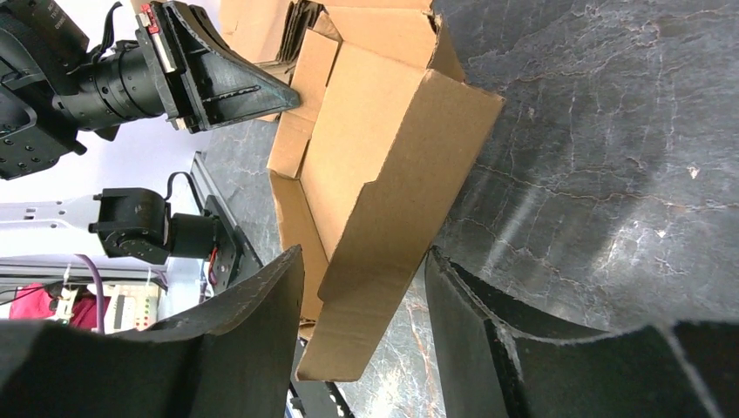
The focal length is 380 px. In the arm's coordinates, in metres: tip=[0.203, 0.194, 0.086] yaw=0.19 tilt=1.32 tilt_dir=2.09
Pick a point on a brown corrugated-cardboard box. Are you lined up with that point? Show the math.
Brown corrugated-cardboard box: at (383, 135)
Spot straight below the gripper: (482, 267)
Offset right in the image ~ -0.022 m
Offset up in the image ~ 0.069 m
Image right, in the arm's axes = (cos(yaw), sin(yaw)) = (cos(0.19), sin(0.19)) = (0.982, 0.189)
Image up, in the arm's axes = (-sin(yaw), cos(yaw)) = (-0.189, 0.982)
Move = offset right * image right + offset up * image up = -0.022 * (0.982, 0.189) + 0.069 * (-0.189, 0.982) = (-0.035, 0.064) m
Target = tip + move = (0.203, 0.194) + (-0.035, 0.064) = (0.168, 0.258) m
Length of the move = sqrt((-0.035)**2 + 0.064**2) = 0.073 m
Lined up (within 0.02 m)? 0.073 >= 0.02, so no
